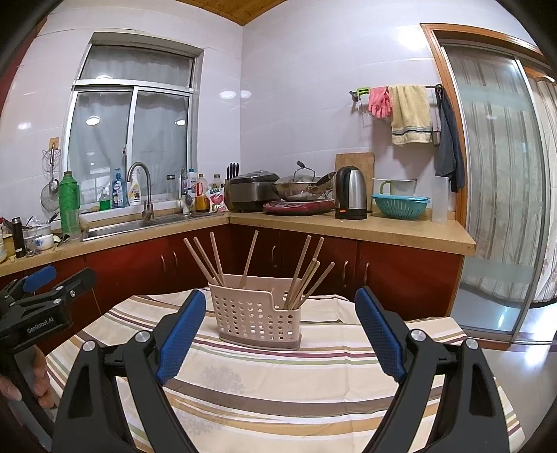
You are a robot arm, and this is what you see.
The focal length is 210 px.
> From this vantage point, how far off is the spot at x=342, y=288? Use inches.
30.3 in or so.
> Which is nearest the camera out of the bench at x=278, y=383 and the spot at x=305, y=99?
The bench at x=278, y=383 is closer to the camera.
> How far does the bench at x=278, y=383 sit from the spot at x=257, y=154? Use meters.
Around 1.698 m.
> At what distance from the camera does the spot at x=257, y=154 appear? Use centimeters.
About 171.4 cm.
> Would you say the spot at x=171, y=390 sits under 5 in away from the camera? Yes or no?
no
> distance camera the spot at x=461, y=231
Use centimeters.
The spot at x=461, y=231 sits about 60.0 cm away.
